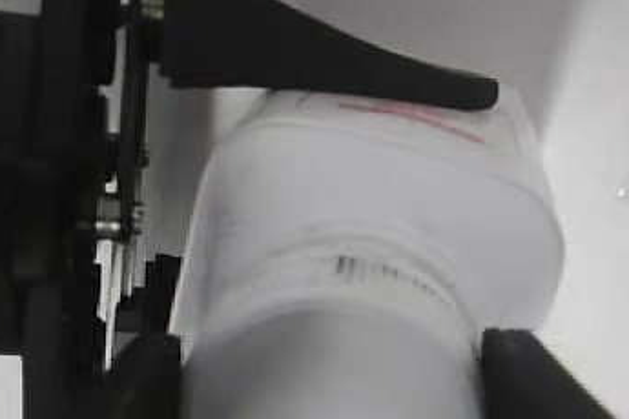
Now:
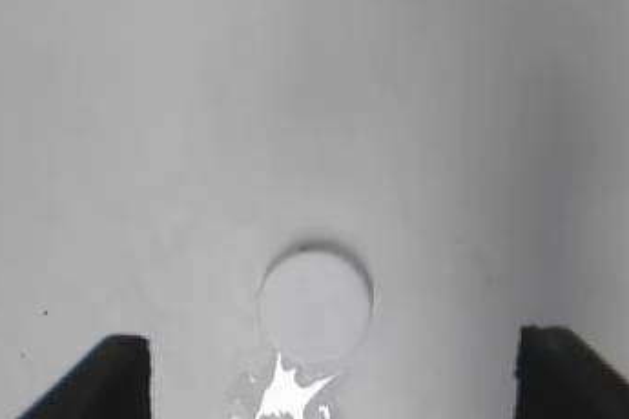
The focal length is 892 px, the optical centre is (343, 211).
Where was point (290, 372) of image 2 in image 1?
out of view
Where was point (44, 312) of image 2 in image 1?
out of view
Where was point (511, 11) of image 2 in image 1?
out of view
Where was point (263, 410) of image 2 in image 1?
out of view
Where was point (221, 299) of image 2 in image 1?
out of view
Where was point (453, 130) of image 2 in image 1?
out of view
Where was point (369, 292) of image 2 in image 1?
out of view
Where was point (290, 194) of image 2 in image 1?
out of view
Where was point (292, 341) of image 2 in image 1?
out of view
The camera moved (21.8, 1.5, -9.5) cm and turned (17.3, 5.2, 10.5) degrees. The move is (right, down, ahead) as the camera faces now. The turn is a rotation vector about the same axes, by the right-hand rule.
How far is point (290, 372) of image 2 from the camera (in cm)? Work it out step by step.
Match in image 1: out of view, so can't triangulate
Depth ≈ 31.6 cm
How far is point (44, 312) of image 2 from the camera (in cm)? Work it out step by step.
Match in image 1: out of view, so can't triangulate
Depth ≈ 31.8 cm
